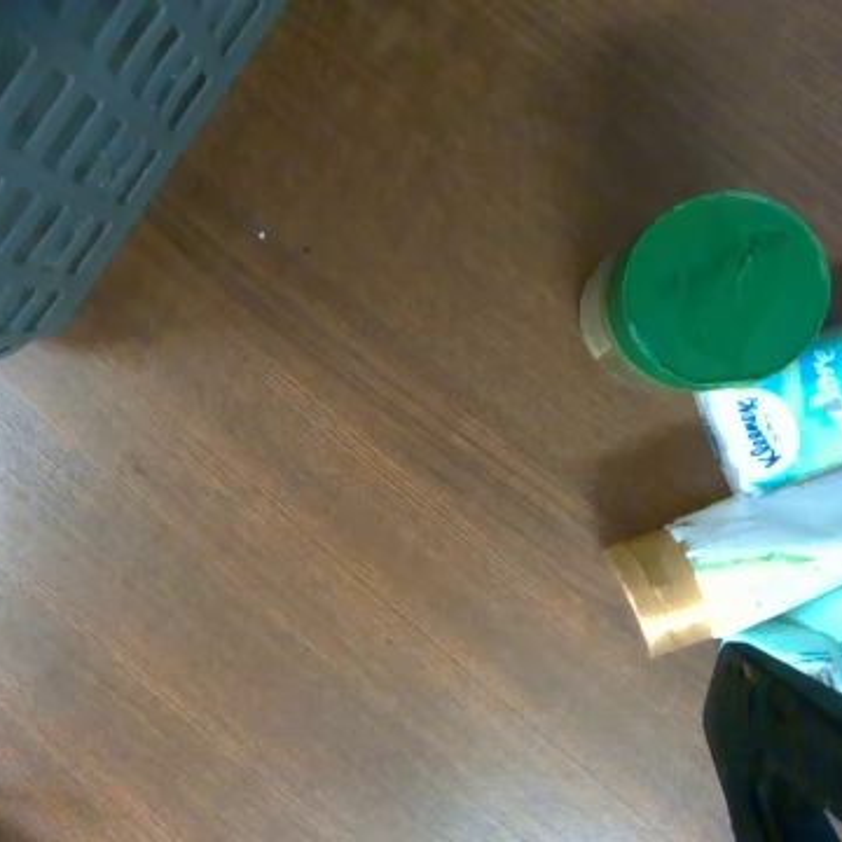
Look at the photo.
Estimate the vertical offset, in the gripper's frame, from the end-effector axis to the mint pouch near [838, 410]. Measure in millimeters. down: 54 mm
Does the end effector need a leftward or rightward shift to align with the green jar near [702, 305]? right
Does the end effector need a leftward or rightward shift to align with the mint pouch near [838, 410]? right
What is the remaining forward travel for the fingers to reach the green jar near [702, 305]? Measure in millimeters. 173 mm
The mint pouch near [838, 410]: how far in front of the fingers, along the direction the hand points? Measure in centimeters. 19.8 cm
